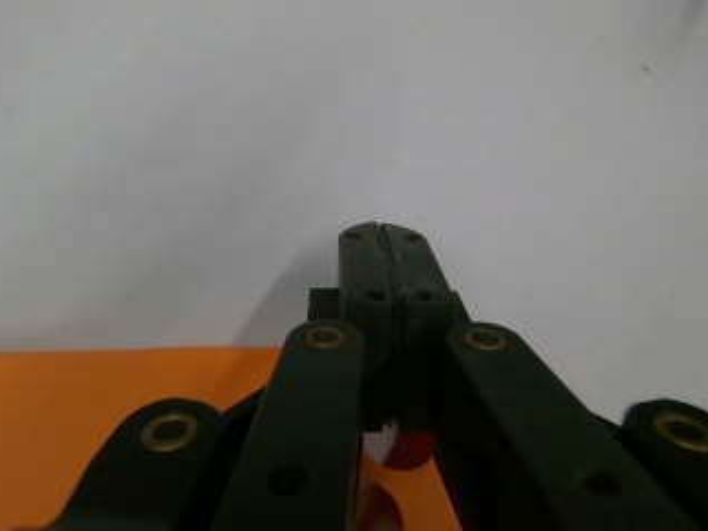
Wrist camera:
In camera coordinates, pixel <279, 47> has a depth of 137 mm.
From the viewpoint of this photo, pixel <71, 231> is 111 mm away.
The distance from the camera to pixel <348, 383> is 63 mm.
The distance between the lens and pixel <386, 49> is 143 mm.
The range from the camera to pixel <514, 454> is 54 mm.
